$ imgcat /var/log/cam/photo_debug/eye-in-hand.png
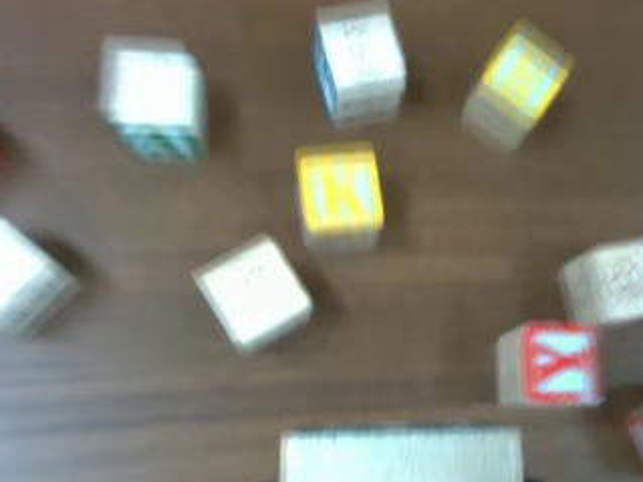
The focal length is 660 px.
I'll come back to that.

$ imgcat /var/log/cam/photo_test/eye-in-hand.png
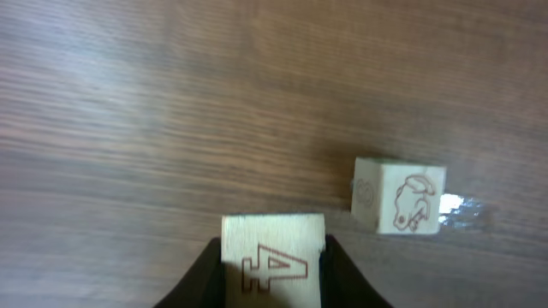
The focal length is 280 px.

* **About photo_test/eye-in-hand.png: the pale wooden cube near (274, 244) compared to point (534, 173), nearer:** pale wooden cube near (274, 244)
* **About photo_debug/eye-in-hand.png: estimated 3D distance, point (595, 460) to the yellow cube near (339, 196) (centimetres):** 15.6
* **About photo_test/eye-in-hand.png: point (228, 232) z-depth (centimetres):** 7.9
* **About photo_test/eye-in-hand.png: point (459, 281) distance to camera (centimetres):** 15.8
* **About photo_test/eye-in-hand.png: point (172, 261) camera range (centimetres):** 14.1
